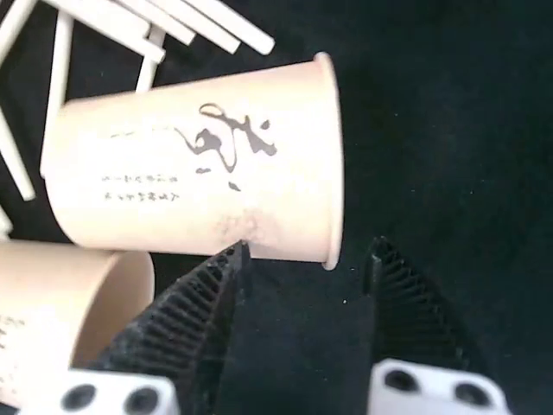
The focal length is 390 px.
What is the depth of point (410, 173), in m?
0.183
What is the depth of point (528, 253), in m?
0.202
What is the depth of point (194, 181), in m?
0.133
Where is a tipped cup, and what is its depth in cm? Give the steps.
Location: (191, 173)
Endpoints: (41, 161), (342, 161)
Size in the image = 342 - 41 = 301 px
Actual size ~ 10.8 cm
Depth = focal length * actual size / size in the image = 390 * 10.8 / 301 = 14.0 cm
